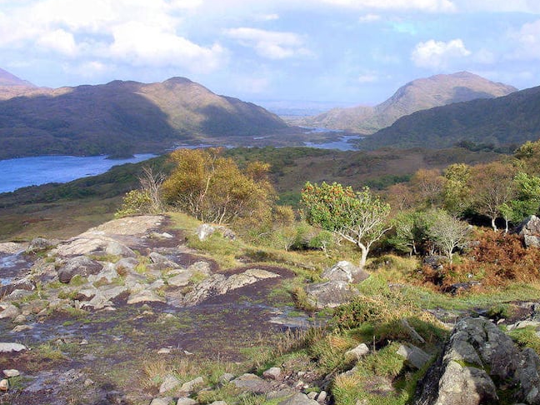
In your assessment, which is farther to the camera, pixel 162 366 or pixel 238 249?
pixel 238 249

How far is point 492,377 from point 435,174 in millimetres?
61052

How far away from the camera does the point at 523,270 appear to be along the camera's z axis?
1846 centimetres

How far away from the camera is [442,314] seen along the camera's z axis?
485 inches

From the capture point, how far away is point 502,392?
4983mm

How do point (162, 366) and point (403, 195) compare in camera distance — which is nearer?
point (162, 366)

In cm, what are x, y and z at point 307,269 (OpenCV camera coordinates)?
(175, 310, 1962)

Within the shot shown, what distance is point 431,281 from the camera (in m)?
19.4

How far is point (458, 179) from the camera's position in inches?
1604

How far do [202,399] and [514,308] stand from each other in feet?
32.3

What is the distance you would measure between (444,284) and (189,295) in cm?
1078

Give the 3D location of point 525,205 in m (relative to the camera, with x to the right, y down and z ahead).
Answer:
(16.12, 0.19, 26.96)

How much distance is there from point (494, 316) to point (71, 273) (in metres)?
14.8

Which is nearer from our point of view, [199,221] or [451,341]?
[451,341]

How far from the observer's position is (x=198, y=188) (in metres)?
35.5

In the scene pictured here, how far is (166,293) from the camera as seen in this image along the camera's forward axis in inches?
619

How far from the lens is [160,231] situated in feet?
92.1

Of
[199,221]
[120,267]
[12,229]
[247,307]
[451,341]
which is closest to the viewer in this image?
[451,341]

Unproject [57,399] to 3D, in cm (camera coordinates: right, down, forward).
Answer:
(-373, 346, 741)

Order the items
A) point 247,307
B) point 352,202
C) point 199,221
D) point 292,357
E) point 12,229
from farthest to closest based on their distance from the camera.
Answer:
point 12,229 → point 199,221 → point 352,202 → point 247,307 → point 292,357

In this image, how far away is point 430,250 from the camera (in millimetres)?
24821

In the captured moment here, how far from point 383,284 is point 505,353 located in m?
8.54

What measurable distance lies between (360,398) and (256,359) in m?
3.27
